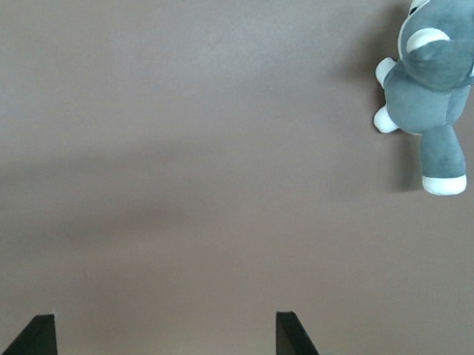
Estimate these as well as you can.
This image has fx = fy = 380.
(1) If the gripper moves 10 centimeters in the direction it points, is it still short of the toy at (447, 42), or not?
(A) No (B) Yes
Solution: (B)
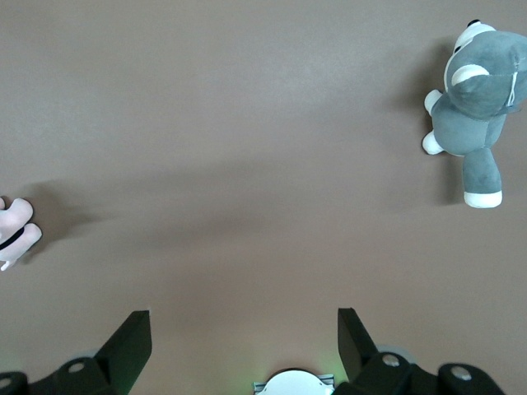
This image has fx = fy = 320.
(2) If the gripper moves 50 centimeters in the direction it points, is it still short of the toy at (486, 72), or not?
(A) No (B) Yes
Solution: (A)
